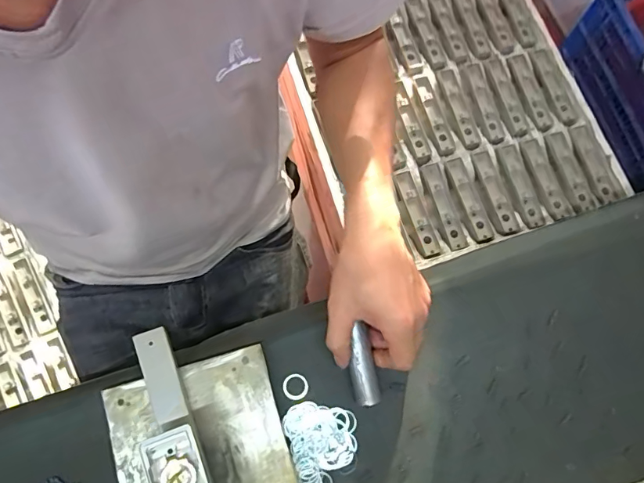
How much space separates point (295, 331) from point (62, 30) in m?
0.318

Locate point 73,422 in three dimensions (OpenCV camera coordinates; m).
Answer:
(-0.239, 0.174, 0.401)

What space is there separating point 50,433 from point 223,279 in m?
0.242

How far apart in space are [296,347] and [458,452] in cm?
19.4

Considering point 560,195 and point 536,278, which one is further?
point 560,195

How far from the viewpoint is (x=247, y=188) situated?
0.520 m

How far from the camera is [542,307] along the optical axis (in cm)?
48.2

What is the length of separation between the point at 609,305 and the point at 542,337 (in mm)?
93

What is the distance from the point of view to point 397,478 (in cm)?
41.1

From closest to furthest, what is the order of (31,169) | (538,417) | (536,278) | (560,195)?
(31,169)
(538,417)
(536,278)
(560,195)

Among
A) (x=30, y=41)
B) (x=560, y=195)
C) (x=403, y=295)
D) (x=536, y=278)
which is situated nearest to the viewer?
(x=30, y=41)

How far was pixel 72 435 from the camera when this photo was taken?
15.60 inches

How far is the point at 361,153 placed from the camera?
421 mm

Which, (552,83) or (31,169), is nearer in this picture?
(31,169)

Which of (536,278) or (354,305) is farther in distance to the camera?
(536,278)

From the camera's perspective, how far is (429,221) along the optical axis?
2.434ft

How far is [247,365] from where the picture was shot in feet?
1.323

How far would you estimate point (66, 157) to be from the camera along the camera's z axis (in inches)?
11.91

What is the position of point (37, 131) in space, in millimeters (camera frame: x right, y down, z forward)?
(-177, -68, 274)

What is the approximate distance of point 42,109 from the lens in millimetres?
259

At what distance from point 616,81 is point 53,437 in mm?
1206

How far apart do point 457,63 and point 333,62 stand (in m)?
0.464

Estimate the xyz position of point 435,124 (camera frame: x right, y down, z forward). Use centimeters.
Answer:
(19.9, -20.4, 79.5)
